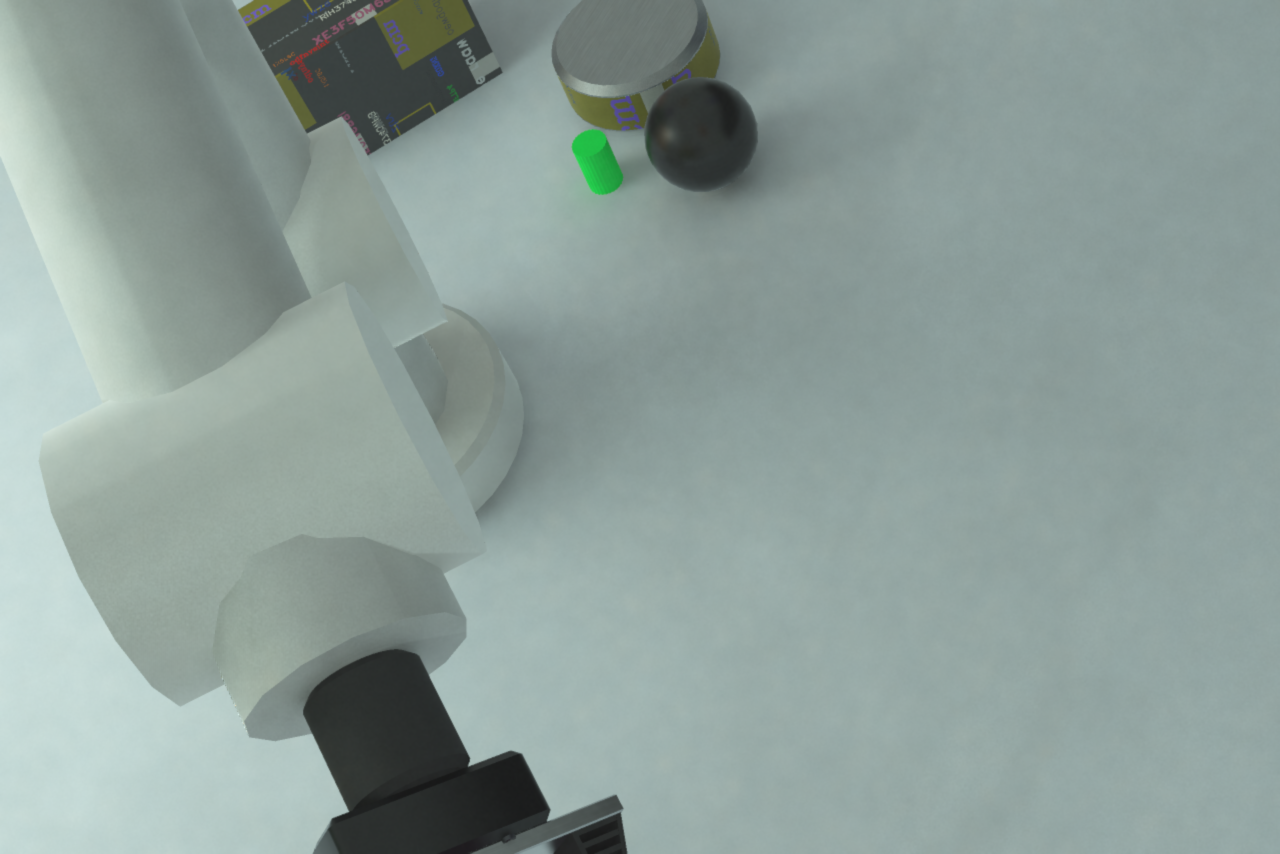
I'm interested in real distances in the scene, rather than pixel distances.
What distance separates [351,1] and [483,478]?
0.287 m

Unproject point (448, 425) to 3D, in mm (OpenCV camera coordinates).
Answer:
(-89, -1, 993)

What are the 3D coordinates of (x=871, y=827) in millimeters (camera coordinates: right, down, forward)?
(93, 161, 857)

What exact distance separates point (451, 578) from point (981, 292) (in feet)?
0.917

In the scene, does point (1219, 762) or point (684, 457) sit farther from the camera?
point (684, 457)

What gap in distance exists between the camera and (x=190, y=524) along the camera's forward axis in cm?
64.4

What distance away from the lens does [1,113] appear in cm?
70.0

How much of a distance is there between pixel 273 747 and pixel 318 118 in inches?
13.83

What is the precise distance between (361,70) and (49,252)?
0.450 m

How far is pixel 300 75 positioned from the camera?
110.7 cm

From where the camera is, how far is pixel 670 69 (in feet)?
3.565

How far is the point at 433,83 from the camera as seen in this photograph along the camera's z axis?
115.1 cm

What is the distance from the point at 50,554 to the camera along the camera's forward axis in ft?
3.496

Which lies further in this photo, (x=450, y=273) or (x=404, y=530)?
(x=450, y=273)

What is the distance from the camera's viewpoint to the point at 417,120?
1163 mm

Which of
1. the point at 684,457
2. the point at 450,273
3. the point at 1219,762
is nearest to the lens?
the point at 1219,762

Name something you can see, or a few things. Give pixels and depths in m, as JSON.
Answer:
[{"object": "cap", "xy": [597, 162], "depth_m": 1.077}, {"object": "ball", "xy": [701, 134], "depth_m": 1.033}]

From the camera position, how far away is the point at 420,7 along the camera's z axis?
3.655 ft
